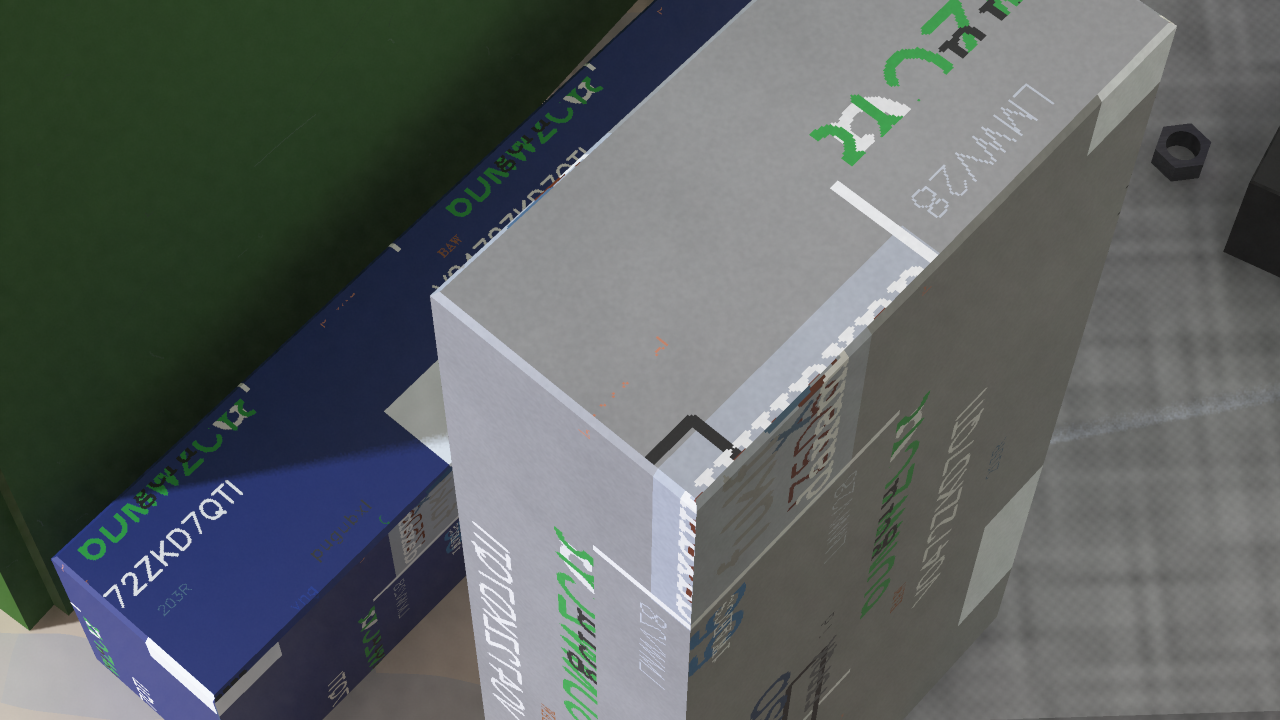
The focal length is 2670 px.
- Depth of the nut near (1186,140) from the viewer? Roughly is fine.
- ~52 cm.
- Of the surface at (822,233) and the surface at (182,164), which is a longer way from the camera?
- The surface at (182,164).
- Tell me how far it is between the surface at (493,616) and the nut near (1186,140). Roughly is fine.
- ~21 cm.
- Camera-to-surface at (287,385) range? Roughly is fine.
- ~44 cm.
